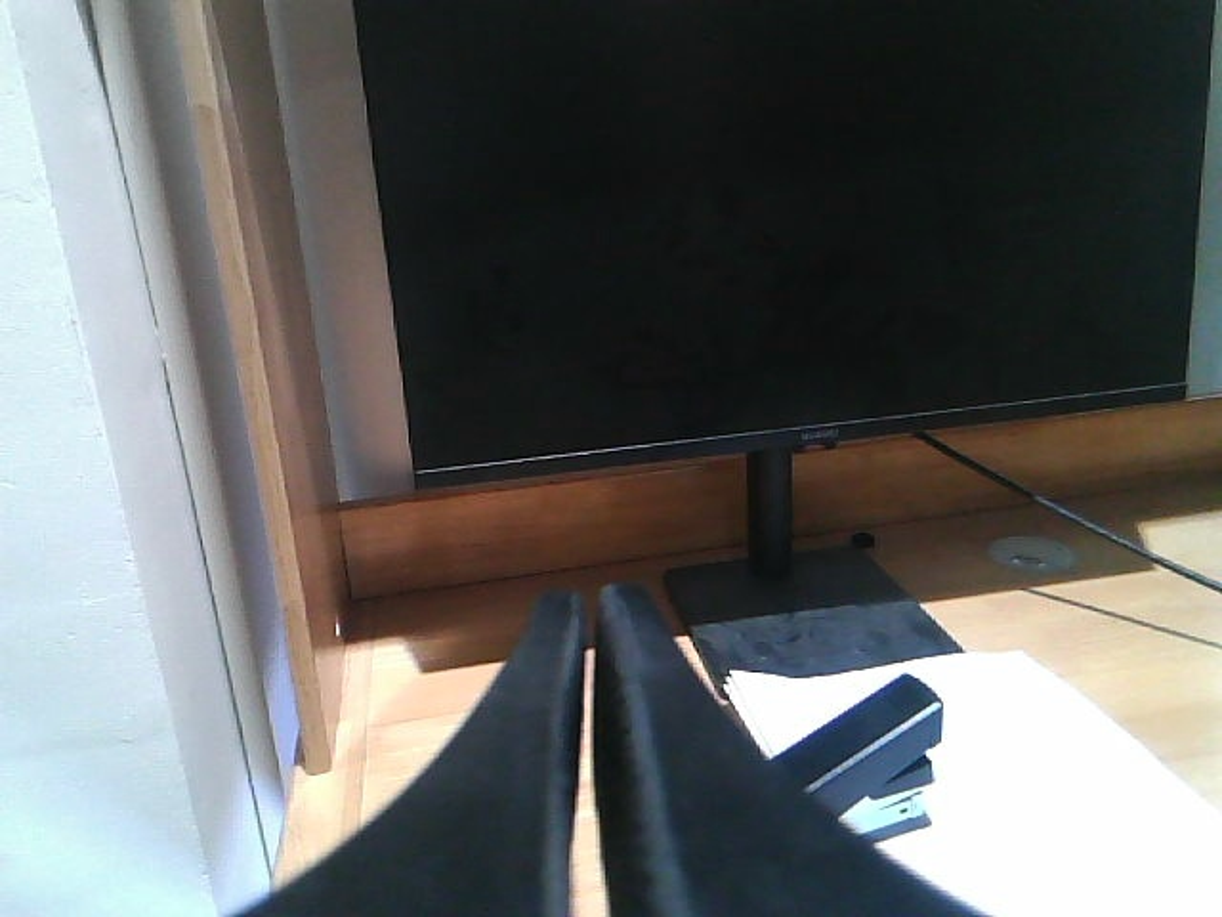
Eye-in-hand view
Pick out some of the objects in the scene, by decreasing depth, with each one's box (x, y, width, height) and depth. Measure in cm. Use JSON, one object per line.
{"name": "black computer monitor", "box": [355, 0, 859, 487], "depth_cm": 58.5}
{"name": "white paper sheet", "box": [726, 653, 496, 264], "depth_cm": 47.5}
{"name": "black stapler", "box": [773, 674, 170, 167], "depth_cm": 46.6}

